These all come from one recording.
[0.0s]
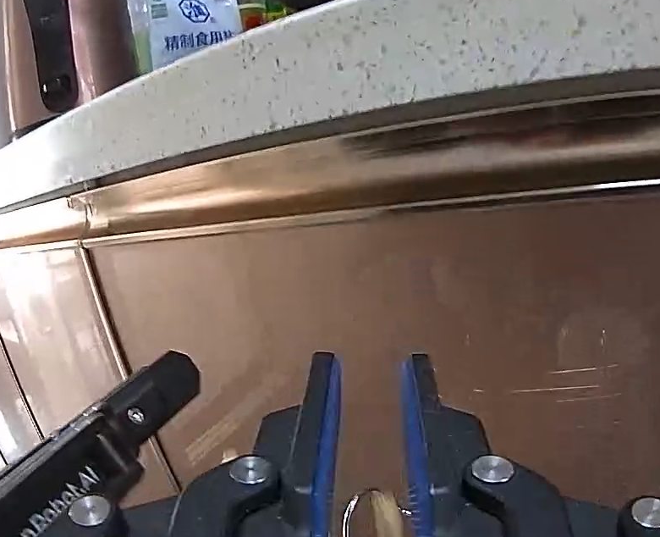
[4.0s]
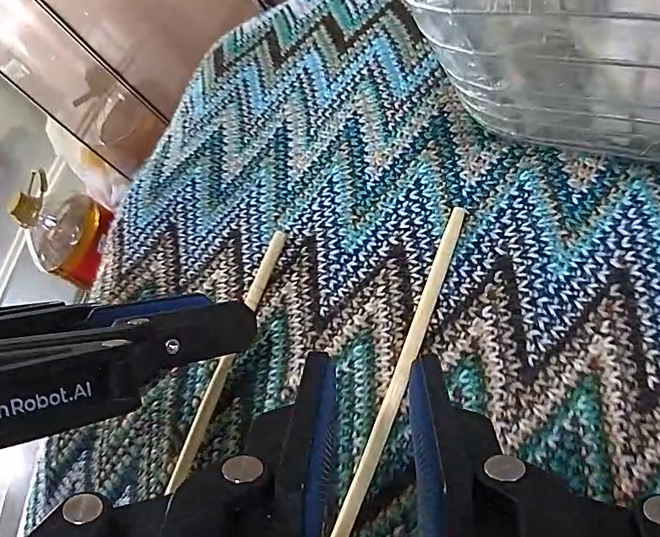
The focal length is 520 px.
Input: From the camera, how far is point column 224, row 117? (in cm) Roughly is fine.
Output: Approximately 29 centimetres.
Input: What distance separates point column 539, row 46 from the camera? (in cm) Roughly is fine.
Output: Approximately 13 centimetres.
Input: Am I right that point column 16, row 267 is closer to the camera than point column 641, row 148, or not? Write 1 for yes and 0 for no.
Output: 0
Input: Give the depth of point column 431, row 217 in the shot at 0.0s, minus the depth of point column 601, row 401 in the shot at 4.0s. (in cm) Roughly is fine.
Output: 5 centimetres.
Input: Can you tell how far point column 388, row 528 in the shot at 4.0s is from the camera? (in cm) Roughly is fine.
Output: Approximately 16 centimetres.
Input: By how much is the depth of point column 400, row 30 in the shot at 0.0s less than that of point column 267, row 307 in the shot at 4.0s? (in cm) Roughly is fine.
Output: 5 centimetres.
